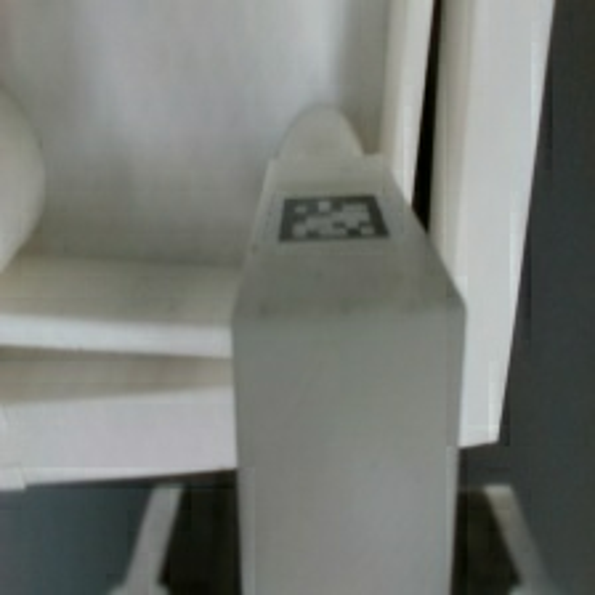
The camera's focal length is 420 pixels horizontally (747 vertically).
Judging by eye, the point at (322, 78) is 6 inches from the camera.
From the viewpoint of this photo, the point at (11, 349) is 6 inches away.
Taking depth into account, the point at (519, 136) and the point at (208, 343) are 4 inches apart.
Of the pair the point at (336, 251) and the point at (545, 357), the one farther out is the point at (545, 357).
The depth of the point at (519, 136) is 5 inches.
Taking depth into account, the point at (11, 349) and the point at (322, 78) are 5 inches apart.
